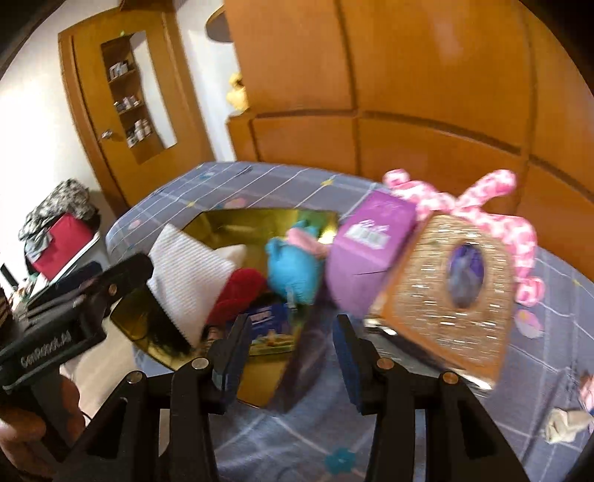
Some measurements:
greater camera distance (the glittery gold box at (449, 297), pixel (196, 301)): pixel (196, 301)
greater camera distance (the bare bedspread at (282, 438), pixel (181, 329)): pixel (181, 329)
greater camera distance (pixel (362, 233), pixel (409, 378)): pixel (362, 233)
greater camera distance (pixel (344, 358), pixel (203, 118)): pixel (203, 118)
distance from camera to pixel (342, 326): 10.1 cm
